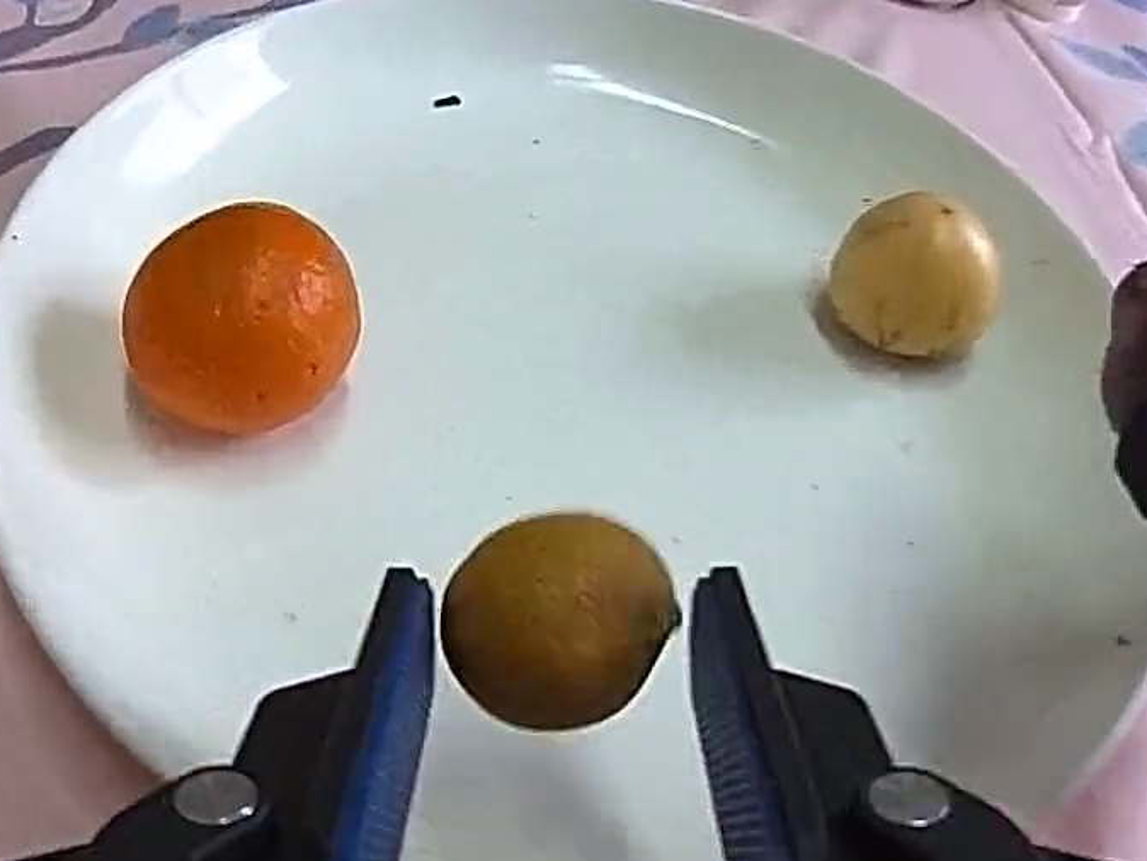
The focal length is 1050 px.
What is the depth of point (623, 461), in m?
0.22
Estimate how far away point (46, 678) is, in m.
0.17
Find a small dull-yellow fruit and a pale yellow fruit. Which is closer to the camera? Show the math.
Small dull-yellow fruit: pixel (559, 621), depth ≈ 11.4 cm
Pale yellow fruit: pixel (911, 273), depth ≈ 22.7 cm
Comparison: 11.4 < 22.7
Closer: small dull-yellow fruit
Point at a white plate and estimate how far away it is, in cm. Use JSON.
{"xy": [576, 77], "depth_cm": 29.7}
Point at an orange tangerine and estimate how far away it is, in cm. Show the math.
Pixel: (239, 315)
Endpoints: (121, 320), (361, 320)
Size in pixels = 361 - 121 = 240 px
True size ≈ 4.5 cm
Distance = focal length · true size / size in pixels = 1050 · 4.5 / 240 = 19.7 cm
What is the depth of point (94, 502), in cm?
17.0
